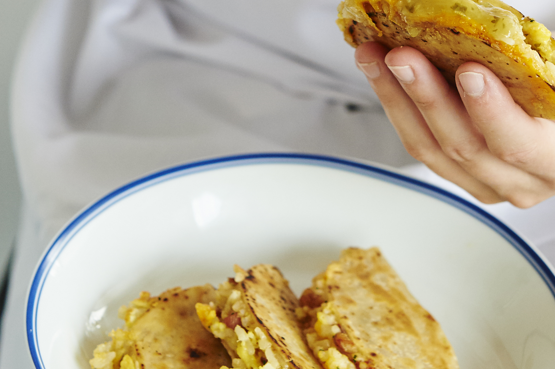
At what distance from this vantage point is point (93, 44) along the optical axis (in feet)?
3.16

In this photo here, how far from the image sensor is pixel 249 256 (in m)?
0.76

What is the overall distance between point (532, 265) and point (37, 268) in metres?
0.34

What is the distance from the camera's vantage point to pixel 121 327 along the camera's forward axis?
683 mm

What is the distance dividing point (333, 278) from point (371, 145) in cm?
24

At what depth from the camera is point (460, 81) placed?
568mm

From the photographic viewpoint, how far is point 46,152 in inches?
34.2

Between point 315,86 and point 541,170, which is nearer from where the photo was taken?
point 541,170

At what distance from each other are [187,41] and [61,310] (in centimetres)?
38

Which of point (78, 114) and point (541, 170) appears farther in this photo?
point (78, 114)

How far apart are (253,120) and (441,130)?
0.30m

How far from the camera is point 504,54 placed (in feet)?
1.73

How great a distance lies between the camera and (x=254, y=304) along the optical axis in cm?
63

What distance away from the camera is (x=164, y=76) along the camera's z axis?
0.95 metres

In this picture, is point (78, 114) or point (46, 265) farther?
point (78, 114)

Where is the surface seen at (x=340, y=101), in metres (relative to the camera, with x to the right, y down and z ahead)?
(0.06, -0.08, 0.93)

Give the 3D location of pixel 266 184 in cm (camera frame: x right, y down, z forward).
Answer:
(-1, 0, 77)

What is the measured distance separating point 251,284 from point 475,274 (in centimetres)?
18

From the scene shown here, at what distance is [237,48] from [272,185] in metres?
0.22

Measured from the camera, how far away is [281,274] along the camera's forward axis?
0.71 meters

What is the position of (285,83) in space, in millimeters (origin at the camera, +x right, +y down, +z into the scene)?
(8, -98, 934)
